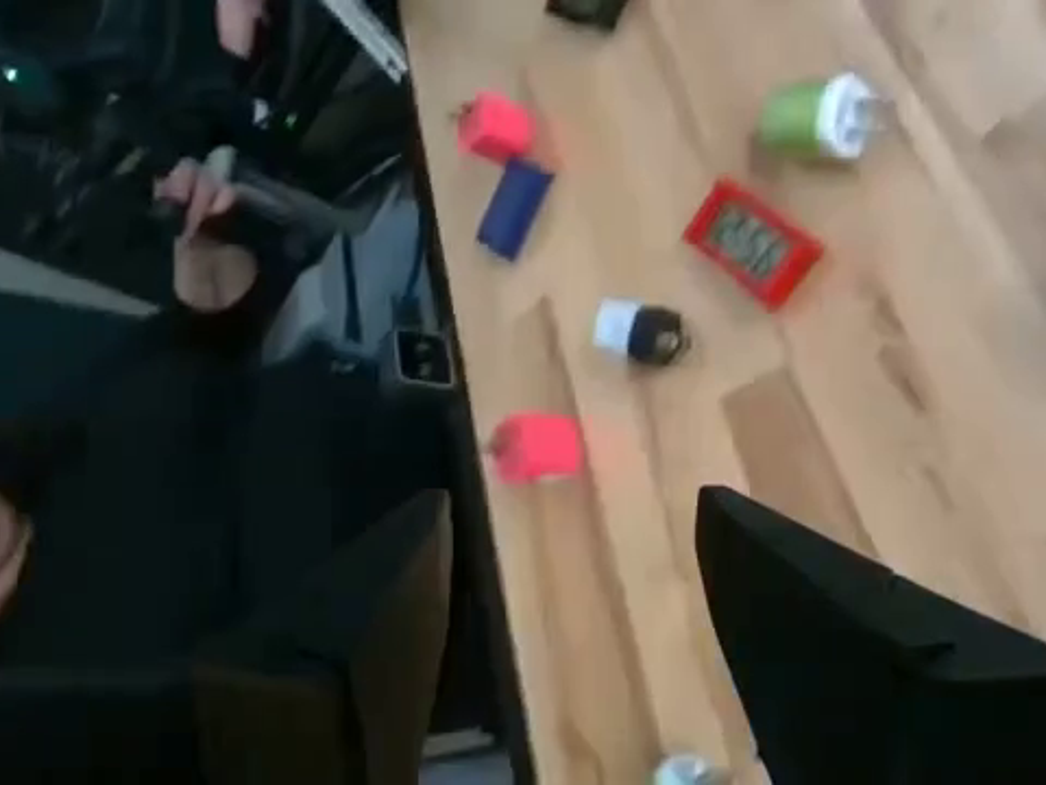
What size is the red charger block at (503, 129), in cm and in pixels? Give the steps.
Real size ≈ 5.2 cm
Edge pixels: (460, 115), (532, 139)
Apparent size = sqrt((532 - 460)^2 + (139 - 115)^2) = 76 px
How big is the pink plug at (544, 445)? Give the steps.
Real size ≈ 5.1 cm
Edge pixels: (494, 454), (580, 439)
Apparent size = sqrt((580 - 494)^2 + (454 - 439)^2) = 87 px
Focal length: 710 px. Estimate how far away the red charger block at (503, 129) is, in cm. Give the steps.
Distance = focal length * real size / apparent size = 710 * 5.2 / 76 = 48.6 cm
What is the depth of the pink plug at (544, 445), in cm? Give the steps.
Distance = focal length * real size / apparent size = 710 * 5.1 / 87 = 41.6 cm
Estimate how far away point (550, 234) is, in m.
0.46
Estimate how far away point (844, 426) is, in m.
0.30
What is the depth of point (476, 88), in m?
0.55
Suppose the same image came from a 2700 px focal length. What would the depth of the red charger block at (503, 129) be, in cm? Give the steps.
Distance = focal length * real size / apparent size = 2700 * 5.2 / 76 = 184.7 cm
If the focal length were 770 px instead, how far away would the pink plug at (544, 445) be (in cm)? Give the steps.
Distance = focal length * real size / apparent size = 770 * 5.1 / 87 = 45.1 cm
